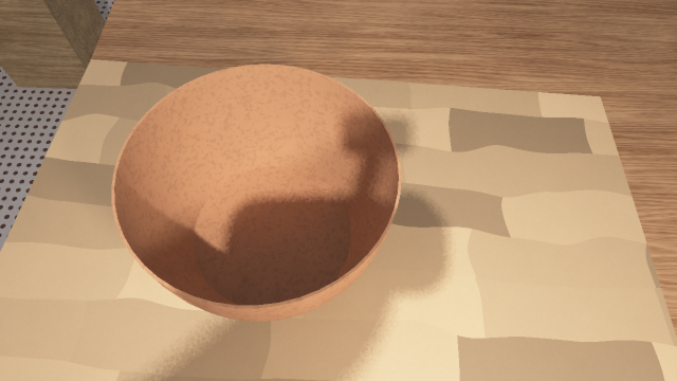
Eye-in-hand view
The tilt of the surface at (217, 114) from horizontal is 81°.
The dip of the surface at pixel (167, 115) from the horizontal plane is 87°.
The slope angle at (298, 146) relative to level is 69°.
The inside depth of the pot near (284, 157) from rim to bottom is 122 mm.
